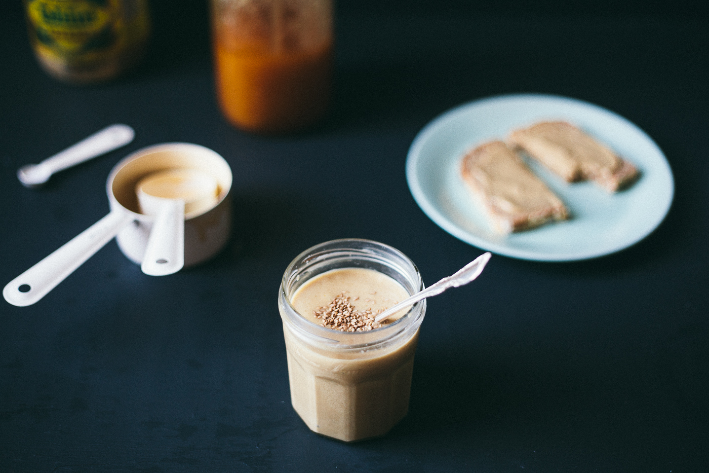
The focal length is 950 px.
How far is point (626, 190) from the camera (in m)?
0.639
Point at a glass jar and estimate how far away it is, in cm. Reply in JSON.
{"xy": [350, 359], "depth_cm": 46.2}
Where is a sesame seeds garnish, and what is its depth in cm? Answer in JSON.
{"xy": [347, 315], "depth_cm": 48.0}
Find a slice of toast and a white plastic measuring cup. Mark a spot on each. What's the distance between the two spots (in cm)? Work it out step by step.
Slice of toast: at (574, 154), depth ≈ 65.6 cm
White plastic measuring cup: at (134, 221), depth ≈ 55.4 cm
Offset in the image plane ≈ 28.5 cm
Depth offset = 65.6 − 55.4 = 10.2 cm
Total distance = √(offset in the image plane² + depth offset²) = √(28.5² + 10.2²) = 30.3 cm
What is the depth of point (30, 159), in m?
0.657
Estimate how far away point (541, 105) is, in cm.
70.6
